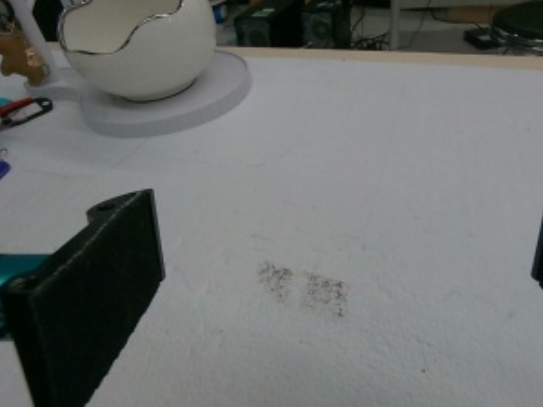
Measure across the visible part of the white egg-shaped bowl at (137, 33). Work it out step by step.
Actual span ≈ 13.3 cm
Edges: (59, 36), (215, 36)
Span in pixels = 215 - 59 = 156 px
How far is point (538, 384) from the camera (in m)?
0.160
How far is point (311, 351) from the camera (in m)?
0.179
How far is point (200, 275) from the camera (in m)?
0.218
